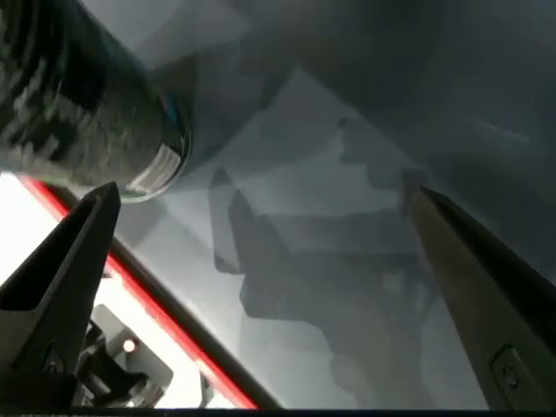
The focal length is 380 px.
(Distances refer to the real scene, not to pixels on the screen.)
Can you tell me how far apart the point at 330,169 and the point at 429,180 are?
0.055m

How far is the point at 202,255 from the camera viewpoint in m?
0.218

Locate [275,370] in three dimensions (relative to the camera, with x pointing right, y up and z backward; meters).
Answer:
(-0.002, -0.090, -0.210)

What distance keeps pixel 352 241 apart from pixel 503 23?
156 mm

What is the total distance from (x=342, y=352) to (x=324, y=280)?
0.040 m

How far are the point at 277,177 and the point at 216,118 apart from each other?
0.052 metres

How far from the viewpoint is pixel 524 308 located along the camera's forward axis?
82 mm

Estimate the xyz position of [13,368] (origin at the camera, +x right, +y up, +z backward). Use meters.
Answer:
(-0.046, -0.028, -0.061)

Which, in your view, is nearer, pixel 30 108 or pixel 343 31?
pixel 30 108

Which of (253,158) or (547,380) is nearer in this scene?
(547,380)

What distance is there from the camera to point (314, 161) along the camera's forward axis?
225 mm

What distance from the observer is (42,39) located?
8.8 centimetres

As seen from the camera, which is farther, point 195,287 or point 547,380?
point 195,287

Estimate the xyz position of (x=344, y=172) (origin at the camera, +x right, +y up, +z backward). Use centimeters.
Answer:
(3.7, 2.1, -22.4)

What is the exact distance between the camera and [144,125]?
0.152m

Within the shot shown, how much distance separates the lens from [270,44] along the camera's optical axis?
23.4 cm

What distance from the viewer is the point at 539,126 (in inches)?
8.93

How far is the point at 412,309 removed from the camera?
21.4 centimetres

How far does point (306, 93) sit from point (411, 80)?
0.202 ft

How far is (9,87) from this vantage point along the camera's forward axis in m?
0.085

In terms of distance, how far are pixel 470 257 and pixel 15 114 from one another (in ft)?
0.390
